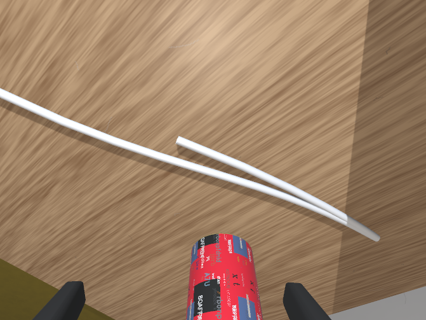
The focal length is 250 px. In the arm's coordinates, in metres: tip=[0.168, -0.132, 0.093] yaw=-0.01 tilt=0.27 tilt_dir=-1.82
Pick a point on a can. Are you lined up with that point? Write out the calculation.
Can: pixel (223, 293)
Going straight down, the gripper lands at: (198, 150)
Gap right in the image: about 0.027 m
Gap up in the image: about -0.092 m
Image right, in the arm's axes = (cos(yaw), sin(yaw)) = (cos(-0.01), sin(-0.01)) = (1.000, -0.010)
Image up, in the arm's axes = (-sin(yaw), cos(yaw)) = (0.010, 1.000)
Move = gap right * image right + gap up * image up = 0.027 * (1.000, -0.010) + (-0.092) * (0.010, 1.000) = (0.026, -0.092) m
New position = tip + move = (0.168, -0.132) + (0.026, -0.092) = (0.194, -0.224) m
Distance to move = sqrt(0.026^2 + (-0.092)^2) = 0.096 m
Lined up (within 0.02 m)? 0.096 >= 0.02, so no
